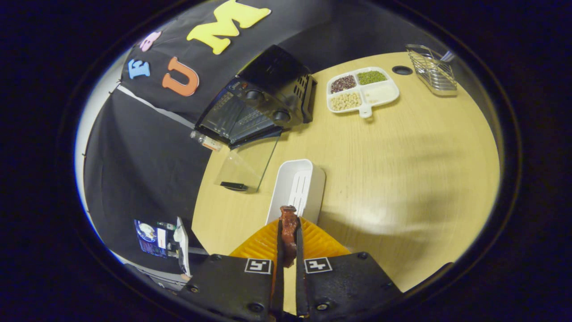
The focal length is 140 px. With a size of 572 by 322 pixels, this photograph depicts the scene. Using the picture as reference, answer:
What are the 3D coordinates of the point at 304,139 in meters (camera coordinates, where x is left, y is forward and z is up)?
(-0.031, 0.315, 0.060)

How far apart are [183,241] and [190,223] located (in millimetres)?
206

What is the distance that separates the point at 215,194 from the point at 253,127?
0.347 meters

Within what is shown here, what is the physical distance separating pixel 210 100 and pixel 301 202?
827 millimetres

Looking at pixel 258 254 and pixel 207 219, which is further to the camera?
pixel 207 219

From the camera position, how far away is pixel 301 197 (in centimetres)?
23.5

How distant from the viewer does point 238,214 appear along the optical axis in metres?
0.347

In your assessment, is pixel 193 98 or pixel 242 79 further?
pixel 193 98

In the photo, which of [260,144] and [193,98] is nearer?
[260,144]

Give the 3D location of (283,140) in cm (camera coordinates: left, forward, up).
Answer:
(1.5, 36.3, 6.6)

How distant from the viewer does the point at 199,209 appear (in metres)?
0.613

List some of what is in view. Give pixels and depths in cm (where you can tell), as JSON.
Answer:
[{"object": "wooden table", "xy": [402, 178], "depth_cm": 14.6}, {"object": "wire rack", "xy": [432, 69]}]

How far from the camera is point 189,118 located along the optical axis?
818 mm

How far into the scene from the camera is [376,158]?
18.6cm

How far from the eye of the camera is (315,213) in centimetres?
19.6

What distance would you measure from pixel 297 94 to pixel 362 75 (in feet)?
0.572

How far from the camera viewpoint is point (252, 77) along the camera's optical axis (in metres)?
0.207

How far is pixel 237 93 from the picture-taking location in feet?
0.762
